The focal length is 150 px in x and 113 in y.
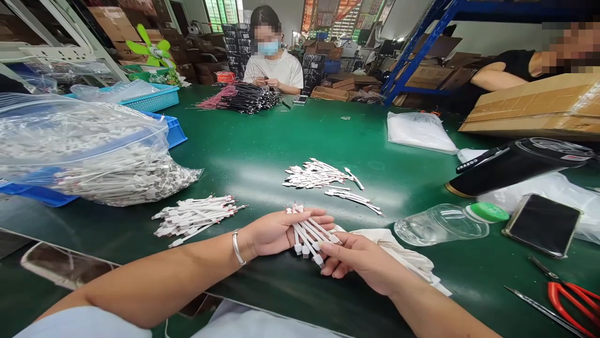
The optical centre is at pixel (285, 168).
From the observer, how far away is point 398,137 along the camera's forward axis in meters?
0.60

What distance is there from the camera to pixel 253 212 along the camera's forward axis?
31.9 cm

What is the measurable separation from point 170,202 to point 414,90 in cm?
248.3

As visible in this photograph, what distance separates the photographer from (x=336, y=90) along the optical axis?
202.6cm

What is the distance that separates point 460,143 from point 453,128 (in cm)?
19.3

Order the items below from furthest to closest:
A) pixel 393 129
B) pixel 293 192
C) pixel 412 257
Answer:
pixel 393 129 > pixel 293 192 > pixel 412 257

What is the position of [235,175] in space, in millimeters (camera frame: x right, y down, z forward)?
(-137, 26, 405)

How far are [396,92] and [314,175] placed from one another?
86.94 inches

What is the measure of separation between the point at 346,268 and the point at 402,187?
13.07 inches

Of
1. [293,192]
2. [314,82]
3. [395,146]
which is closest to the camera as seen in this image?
[293,192]

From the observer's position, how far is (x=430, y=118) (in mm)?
684

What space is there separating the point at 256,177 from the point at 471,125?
98.1cm

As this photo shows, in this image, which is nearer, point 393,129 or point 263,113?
point 393,129

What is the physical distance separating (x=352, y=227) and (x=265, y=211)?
187 mm

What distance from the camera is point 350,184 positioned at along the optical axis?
0.40 meters

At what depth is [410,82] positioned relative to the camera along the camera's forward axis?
1594mm

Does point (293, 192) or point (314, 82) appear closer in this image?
point (293, 192)

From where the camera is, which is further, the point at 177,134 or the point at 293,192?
the point at 177,134

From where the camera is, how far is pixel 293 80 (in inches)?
42.01

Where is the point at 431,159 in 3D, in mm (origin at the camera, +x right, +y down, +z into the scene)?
(516, -41, 523)

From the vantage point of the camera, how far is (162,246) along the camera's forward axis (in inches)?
10.17

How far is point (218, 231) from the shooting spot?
11.45 inches

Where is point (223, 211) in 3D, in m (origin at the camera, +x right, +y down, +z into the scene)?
(-0.130, 0.119, 0.310)
